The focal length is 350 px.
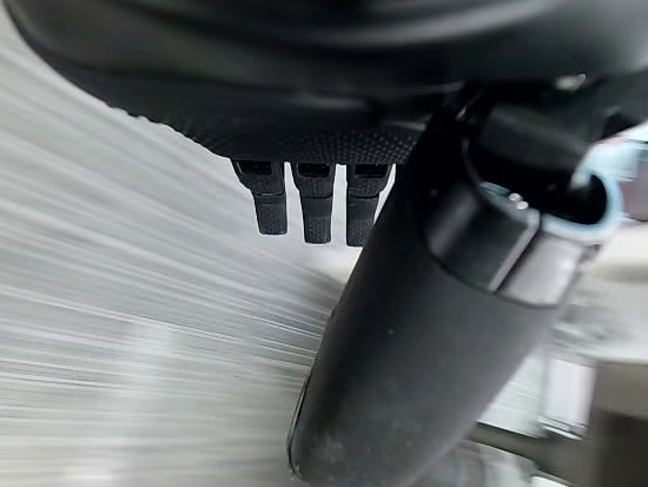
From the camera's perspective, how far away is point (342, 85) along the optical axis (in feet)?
0.170

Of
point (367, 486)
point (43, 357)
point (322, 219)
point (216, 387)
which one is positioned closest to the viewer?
point (367, 486)

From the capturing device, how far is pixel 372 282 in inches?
2.26

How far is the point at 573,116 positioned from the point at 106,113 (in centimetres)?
73.6

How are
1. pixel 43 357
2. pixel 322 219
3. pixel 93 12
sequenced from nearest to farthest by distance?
1. pixel 93 12
2. pixel 322 219
3. pixel 43 357

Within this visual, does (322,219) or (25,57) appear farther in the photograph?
(25,57)

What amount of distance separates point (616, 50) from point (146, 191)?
0.725 m

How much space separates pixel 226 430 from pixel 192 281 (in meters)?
0.334

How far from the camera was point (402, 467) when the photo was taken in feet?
0.223

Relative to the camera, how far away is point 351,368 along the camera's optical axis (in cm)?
6.1

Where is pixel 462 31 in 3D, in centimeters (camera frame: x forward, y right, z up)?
(4.2, 1.6, 2.5)

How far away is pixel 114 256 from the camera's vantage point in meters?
0.627

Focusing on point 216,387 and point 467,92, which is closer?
point 467,92

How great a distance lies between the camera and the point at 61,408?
1.837 ft

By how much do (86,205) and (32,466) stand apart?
0.404 m

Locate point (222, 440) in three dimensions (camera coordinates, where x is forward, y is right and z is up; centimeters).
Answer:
(74.5, -21.7, -42.0)

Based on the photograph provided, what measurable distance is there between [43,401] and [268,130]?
68.1cm

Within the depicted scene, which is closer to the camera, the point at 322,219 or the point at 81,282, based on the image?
the point at 322,219

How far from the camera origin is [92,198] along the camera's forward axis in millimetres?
609

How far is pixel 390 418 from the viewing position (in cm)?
6.1

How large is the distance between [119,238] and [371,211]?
61.8 centimetres

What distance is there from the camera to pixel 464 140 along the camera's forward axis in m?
0.049

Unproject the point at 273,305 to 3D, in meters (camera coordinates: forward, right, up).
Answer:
(0.859, -0.121, -0.152)
